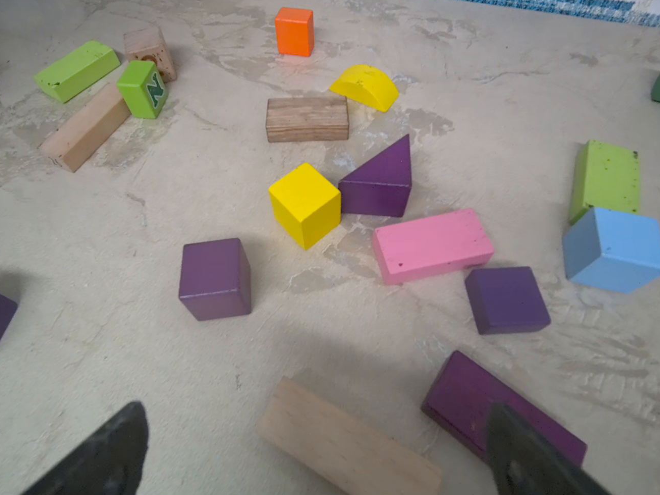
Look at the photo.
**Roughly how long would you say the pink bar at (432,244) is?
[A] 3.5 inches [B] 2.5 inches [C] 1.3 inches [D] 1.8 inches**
B

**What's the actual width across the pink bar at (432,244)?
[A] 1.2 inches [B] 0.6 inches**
A

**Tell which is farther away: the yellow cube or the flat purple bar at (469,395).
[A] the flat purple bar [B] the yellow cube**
B

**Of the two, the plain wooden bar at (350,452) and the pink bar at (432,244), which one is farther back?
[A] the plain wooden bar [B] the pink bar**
B

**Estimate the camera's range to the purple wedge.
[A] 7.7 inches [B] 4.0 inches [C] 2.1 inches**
A

